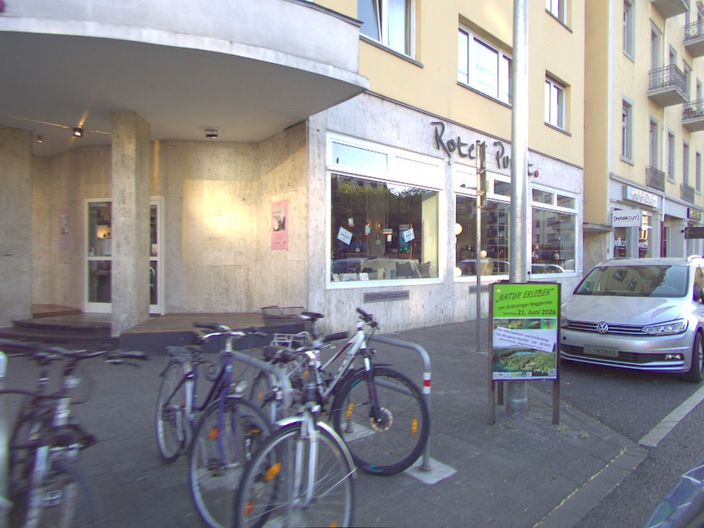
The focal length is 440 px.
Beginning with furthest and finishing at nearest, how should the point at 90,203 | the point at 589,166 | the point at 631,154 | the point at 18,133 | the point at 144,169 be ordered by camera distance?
the point at 631,154 > the point at 589,166 > the point at 90,203 > the point at 18,133 > the point at 144,169

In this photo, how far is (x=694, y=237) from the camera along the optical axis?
2619 centimetres

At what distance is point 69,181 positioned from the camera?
8.99 metres

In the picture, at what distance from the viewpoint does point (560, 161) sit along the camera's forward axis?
13.2m

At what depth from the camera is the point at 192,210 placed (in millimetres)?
8243

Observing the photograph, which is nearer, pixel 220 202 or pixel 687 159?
pixel 220 202

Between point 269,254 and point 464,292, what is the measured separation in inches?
179

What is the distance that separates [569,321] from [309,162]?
4579mm

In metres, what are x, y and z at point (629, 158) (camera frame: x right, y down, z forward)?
(10.88, -3.97, 17.27)

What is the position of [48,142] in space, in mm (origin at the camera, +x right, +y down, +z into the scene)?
(-5987, -2302, 8493)

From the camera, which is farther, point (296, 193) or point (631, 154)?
point (631, 154)

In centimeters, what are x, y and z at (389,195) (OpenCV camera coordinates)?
(157, -282, 1850)

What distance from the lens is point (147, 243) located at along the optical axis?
7.10 meters

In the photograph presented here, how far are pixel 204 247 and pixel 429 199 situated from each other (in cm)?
487

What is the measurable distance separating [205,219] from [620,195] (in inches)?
608

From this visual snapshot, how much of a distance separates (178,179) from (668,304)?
8.07 meters

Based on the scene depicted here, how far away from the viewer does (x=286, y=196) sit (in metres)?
7.56

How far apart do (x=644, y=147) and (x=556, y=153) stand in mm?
8409

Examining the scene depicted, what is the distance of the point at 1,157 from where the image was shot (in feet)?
23.9

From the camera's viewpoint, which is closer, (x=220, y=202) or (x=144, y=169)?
(x=144, y=169)

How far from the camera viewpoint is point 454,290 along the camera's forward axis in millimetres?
9734

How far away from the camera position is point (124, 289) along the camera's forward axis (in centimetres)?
663

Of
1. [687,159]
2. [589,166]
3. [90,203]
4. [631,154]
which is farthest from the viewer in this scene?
[687,159]
